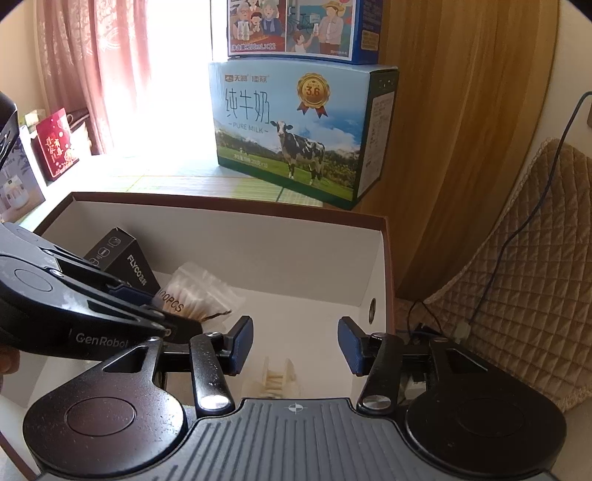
Prompt: distance camera the spot at <240, 270>
Response: 275 millimeters, roughly.

Prompt: distance camera the spot at <246, 284>
Response: 291 millimeters, roughly.

Prompt: distance camera the spot at <96, 213>
Response: 255 millimeters, roughly.

Prompt: distance camera the spot at <396, 60>
Response: 380 millimeters, roughly.

Prompt: distance camera the spot at <408, 325>
Response: 650 millimeters, roughly.

Prompt: distance camera the spot at <512, 160>
Response: 461 millimeters, roughly.

Prompt: For this image, determine the depth of the spot at <134, 158>.
Response: About 548 millimeters from the camera.

